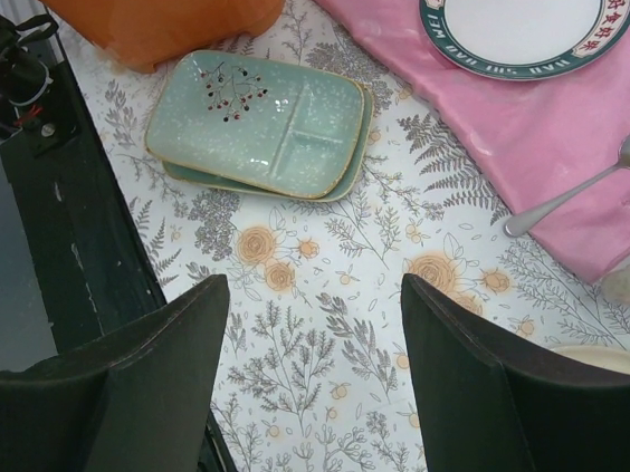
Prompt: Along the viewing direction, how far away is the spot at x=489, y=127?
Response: Roughly 0.404 m.

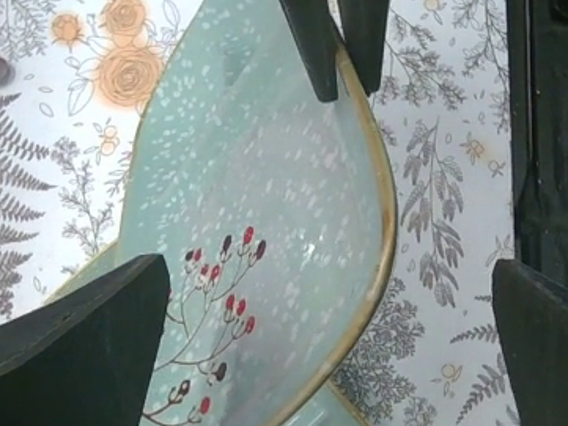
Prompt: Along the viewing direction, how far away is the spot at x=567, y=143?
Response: Roughly 0.347 m.

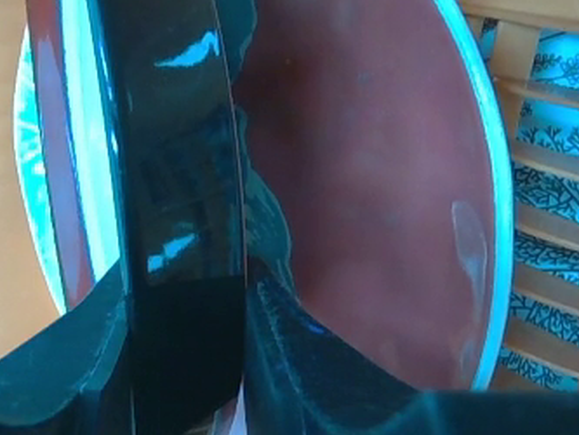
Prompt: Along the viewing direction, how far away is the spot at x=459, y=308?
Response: Roughly 0.169 m.

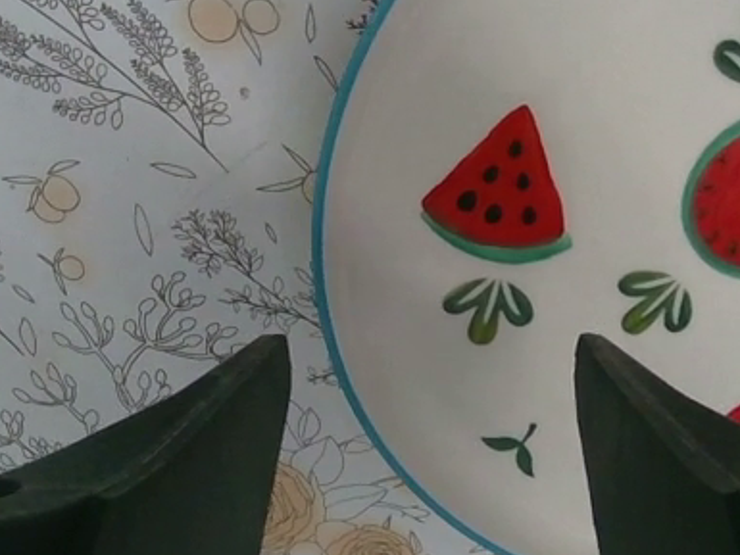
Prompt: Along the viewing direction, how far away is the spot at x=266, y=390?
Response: Roughly 0.129 m.

